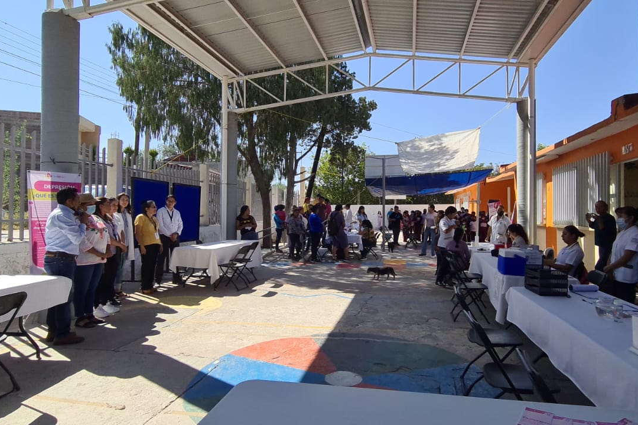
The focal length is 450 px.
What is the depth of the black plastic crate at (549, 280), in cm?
368.8
